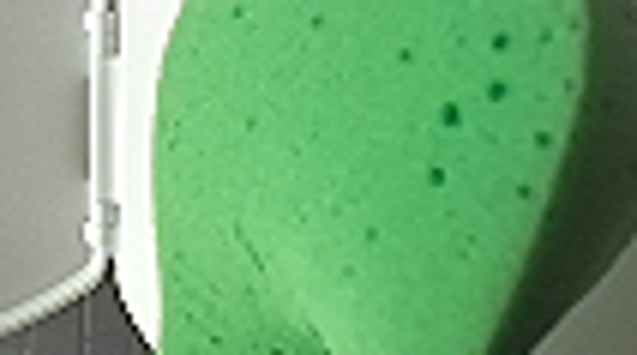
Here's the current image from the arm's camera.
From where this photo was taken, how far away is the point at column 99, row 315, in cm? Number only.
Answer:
85.8
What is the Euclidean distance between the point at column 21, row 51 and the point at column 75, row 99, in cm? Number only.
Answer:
6.0
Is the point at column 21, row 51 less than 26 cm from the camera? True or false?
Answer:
false
